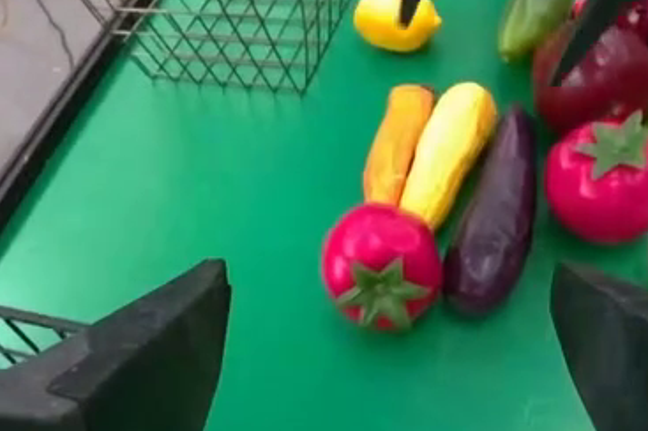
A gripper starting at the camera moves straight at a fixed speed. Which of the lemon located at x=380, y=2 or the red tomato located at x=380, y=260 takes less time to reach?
the red tomato
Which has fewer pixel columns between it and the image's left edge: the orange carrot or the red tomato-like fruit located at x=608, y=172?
the orange carrot
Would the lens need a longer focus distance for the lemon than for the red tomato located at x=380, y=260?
yes
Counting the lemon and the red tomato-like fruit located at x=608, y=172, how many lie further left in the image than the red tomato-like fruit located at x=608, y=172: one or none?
one
